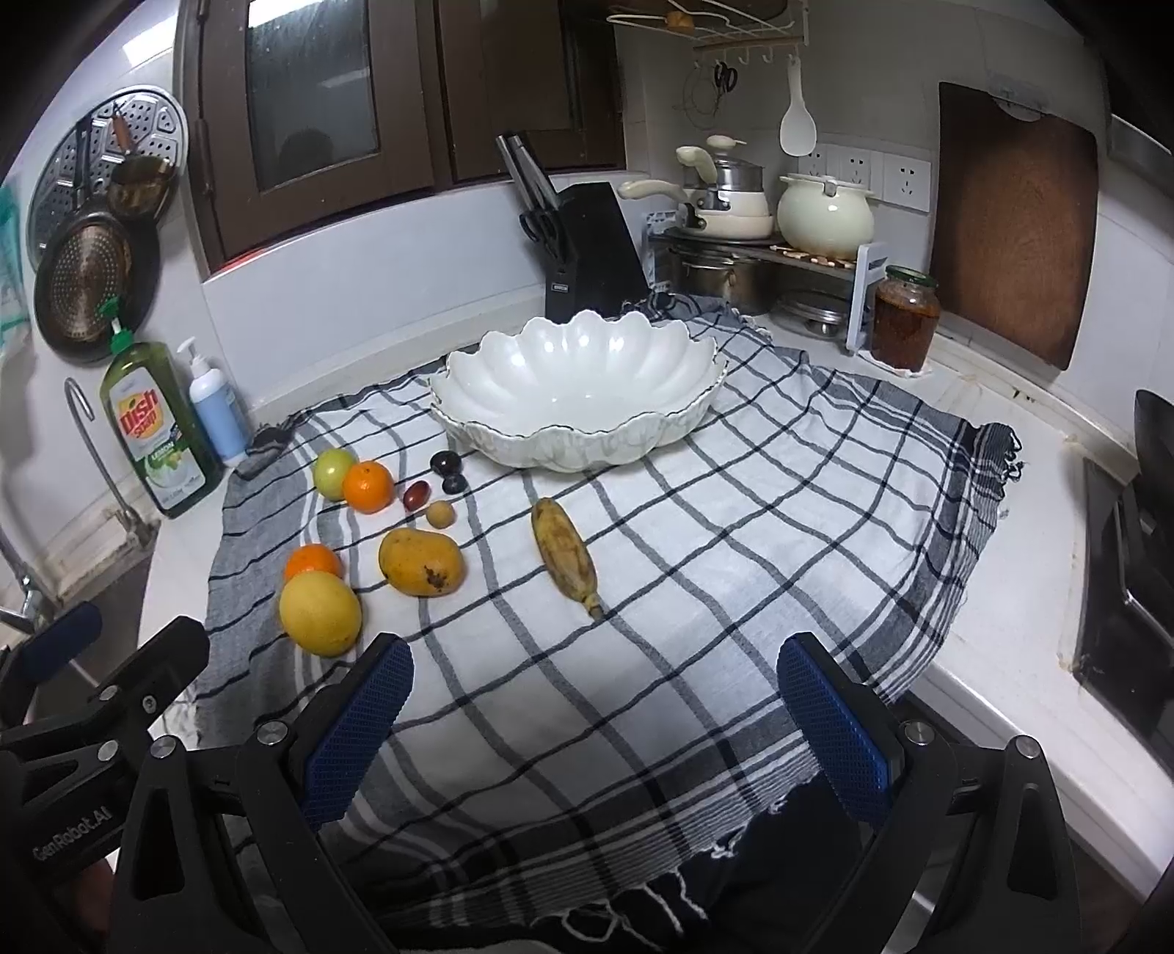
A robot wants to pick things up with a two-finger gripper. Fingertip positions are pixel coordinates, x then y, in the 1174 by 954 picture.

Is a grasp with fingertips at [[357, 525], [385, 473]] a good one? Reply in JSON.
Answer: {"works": true}

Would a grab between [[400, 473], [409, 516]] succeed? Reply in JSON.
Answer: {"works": false, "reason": "slips"}

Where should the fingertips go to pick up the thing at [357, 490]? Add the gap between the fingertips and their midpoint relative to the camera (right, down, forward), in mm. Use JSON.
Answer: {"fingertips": [[343, 506], [402, 487]], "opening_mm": 60, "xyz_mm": [-199, -7, 374]}

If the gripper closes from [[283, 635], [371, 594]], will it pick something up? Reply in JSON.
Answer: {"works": true}

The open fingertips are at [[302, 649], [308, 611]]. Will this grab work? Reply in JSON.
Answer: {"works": false, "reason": "too_narrow"}

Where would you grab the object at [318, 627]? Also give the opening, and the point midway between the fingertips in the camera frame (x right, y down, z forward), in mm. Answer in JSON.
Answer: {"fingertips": [[288, 657], [366, 586]], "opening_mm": 76, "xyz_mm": [-179, 78, 259]}

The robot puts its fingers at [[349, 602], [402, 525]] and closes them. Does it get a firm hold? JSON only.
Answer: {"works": false, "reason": "slips"}

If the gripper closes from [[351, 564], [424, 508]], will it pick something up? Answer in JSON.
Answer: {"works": false, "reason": "misses"}

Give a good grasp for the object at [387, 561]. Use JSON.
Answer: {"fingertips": [[376, 574], [479, 572]]}

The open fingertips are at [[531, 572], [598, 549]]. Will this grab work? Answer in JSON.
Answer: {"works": true}

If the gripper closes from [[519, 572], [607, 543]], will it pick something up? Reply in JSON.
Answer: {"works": true}

